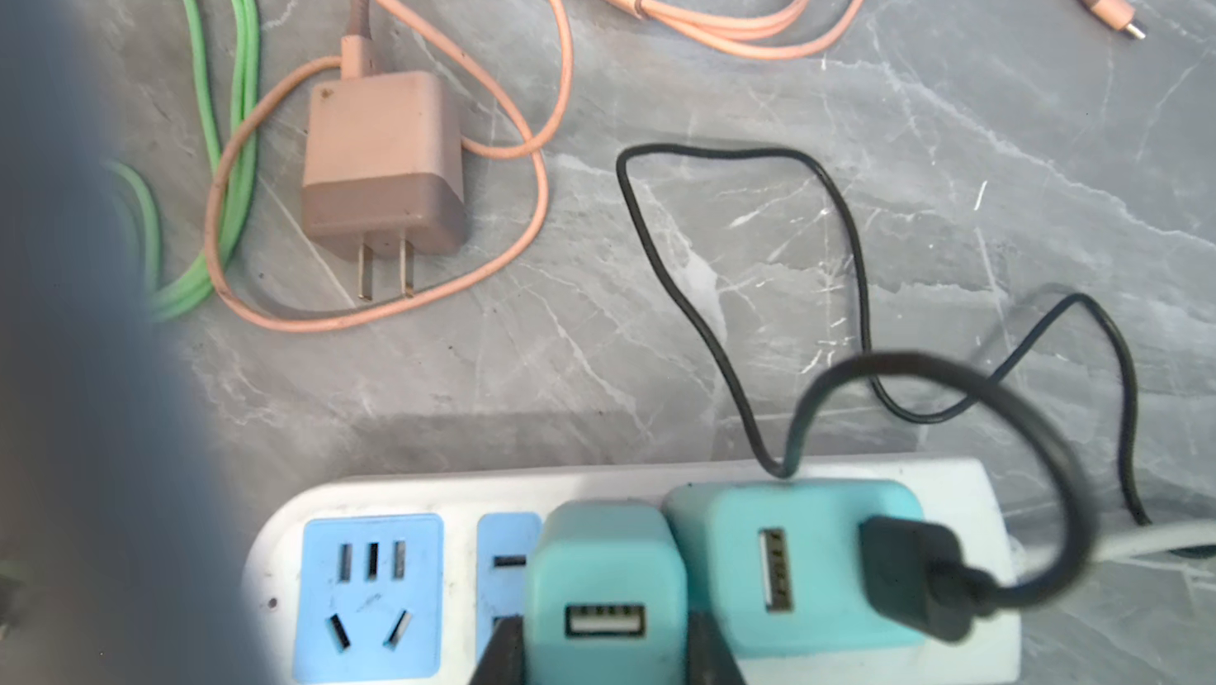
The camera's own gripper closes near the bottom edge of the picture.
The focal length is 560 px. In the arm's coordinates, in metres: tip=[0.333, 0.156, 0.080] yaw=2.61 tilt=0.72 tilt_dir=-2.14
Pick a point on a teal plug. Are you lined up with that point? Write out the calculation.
Teal plug: at (607, 671)
Spot straight below the gripper: (613, 647)
Gap right in the image ≈ -0.002 m
Gap up in the image ≈ 0.000 m
Image right, in the arm's axes = (cos(yaw), sin(yaw)) = (cos(2.61), sin(2.61)) = (-0.862, 0.507)
Image up, in the arm's axes = (-sin(yaw), cos(yaw)) = (-0.507, -0.862)
Move = gap right * image right + gap up * image up = -0.002 * (-0.862, 0.507) + 0.000 * (-0.507, -0.862) = (0.002, -0.001) m
Goal = tip + move = (0.333, 0.156) + (0.002, -0.001) = (0.335, 0.155) m
Distance to move = sqrt(0.002^2 + (-0.001)^2) = 0.002 m
Lined up (within 0.02 m)? 0.002 < 0.02, so yes
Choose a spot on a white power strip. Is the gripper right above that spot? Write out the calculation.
White power strip: at (368, 490)
Spot straight below the gripper: (613, 647)
Gap right in the image ≈ -0.060 m
Gap up in the image ≈ 0.024 m
Image right, in the arm's axes = (cos(yaw), sin(yaw)) = (cos(2.61), sin(2.61)) = (-0.862, 0.507)
Image up, in the arm's axes = (-sin(yaw), cos(yaw)) = (-0.507, -0.862)
Move = gap right * image right + gap up * image up = -0.060 * (-0.862, 0.507) + 0.024 * (-0.507, -0.862) = (0.040, -0.051) m
Goal = tip + move = (0.333, 0.156) + (0.040, -0.051) = (0.373, 0.105) m
Distance to move = sqrt(0.040^2 + (-0.051)^2) = 0.065 m
Lined up (within 0.02 m)? 0.065 >= 0.02, so no
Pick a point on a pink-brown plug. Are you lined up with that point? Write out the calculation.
Pink-brown plug: at (379, 163)
Spot straight below the gripper: (613, 647)
Gap right in the image ≈ -0.066 m
Gap up in the image ≈ 0.108 m
Image right, in the arm's axes = (cos(yaw), sin(yaw)) = (cos(2.61), sin(2.61)) = (-0.862, 0.507)
Image up, in the arm's axes = (-sin(yaw), cos(yaw)) = (-0.507, -0.862)
Move = gap right * image right + gap up * image up = -0.066 * (-0.862, 0.507) + 0.108 * (-0.507, -0.862) = (0.002, -0.127) m
Goal = tip + move = (0.333, 0.156) + (0.002, -0.127) = (0.335, 0.029) m
Distance to move = sqrt(0.002^2 + (-0.127)^2) = 0.127 m
Lined up (within 0.02 m)? 0.127 >= 0.02, so no
